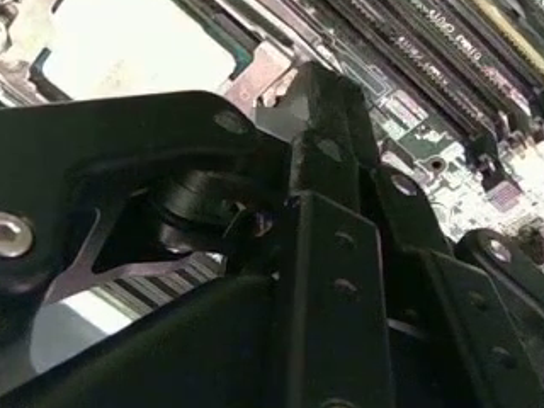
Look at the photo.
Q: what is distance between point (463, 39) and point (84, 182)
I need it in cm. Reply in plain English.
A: Looks like 11.0cm.
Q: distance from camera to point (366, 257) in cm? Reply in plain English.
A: Its depth is about 9.2cm.
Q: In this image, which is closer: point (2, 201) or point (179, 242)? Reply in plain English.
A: Looks like point (2, 201).
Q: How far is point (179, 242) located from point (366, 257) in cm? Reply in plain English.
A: approx 3.5cm
